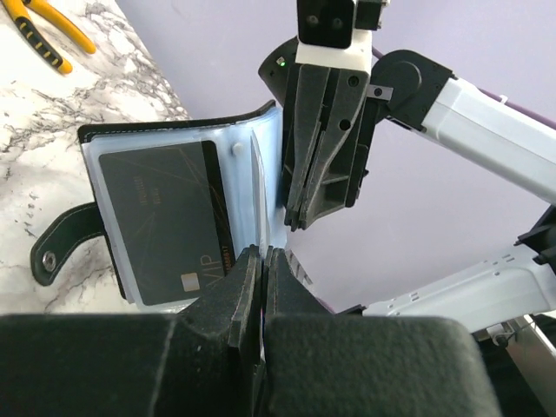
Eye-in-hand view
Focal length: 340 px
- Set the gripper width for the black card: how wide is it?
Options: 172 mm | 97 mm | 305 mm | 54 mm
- 54 mm
